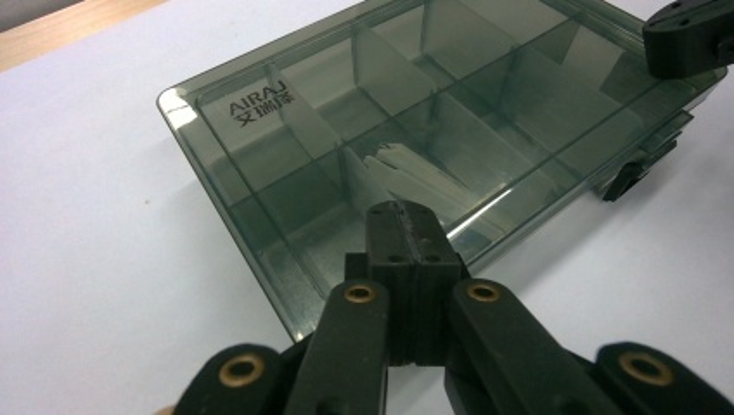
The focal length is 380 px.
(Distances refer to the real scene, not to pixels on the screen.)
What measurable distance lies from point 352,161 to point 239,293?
0.074 m

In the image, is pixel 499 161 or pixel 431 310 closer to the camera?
pixel 431 310

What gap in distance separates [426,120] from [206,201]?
11.1cm

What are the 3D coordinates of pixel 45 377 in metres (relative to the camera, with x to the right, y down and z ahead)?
(-0.123, 0.065, 0.143)

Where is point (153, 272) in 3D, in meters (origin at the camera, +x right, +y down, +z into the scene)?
(-0.094, 0.028, 0.164)

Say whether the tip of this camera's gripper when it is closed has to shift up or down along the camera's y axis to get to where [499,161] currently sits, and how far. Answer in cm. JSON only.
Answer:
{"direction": "up", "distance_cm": 2.4}

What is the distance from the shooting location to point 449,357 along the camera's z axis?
0.249 ft

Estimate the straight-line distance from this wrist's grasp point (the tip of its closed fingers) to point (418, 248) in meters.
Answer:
0.031

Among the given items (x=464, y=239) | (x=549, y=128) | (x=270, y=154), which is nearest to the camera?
(x=464, y=239)

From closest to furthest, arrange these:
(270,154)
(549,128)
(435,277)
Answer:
1. (435,277)
2. (270,154)
3. (549,128)

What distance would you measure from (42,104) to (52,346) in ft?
0.511

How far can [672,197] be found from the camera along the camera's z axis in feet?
0.577

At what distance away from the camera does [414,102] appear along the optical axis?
0.508ft

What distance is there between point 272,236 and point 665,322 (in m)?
0.154

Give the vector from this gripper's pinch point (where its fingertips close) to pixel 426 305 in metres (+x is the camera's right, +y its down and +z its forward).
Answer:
(0.003, 0.013, -0.036)

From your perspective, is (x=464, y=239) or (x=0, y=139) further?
(x=0, y=139)

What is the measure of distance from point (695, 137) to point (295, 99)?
205 millimetres

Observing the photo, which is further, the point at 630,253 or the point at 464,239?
the point at 630,253

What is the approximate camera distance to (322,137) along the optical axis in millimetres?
147

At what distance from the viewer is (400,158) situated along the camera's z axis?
0.146 m

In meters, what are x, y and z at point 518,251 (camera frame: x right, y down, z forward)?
(0.066, 0.019, 0.164)

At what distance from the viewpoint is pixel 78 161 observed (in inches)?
7.83

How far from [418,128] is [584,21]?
10.5 centimetres

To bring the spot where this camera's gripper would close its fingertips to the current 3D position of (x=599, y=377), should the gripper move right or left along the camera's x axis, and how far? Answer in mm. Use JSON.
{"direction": "right", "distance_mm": 25}

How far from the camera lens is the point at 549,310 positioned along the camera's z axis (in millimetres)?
150

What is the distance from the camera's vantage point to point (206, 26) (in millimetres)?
258

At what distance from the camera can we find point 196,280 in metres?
0.162
